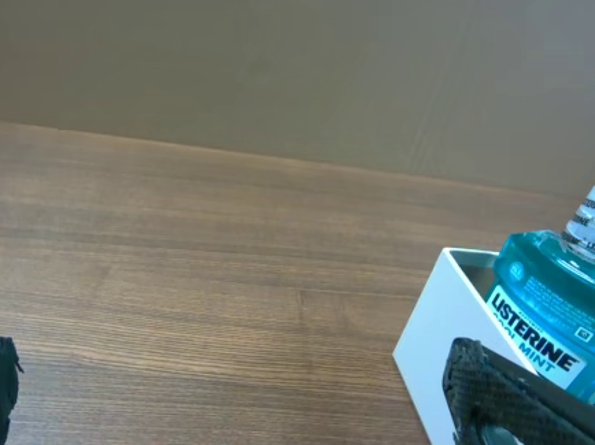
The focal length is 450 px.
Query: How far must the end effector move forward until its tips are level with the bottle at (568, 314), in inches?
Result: 4.1
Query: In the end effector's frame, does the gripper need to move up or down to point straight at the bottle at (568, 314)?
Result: down
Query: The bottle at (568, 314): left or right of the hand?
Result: right
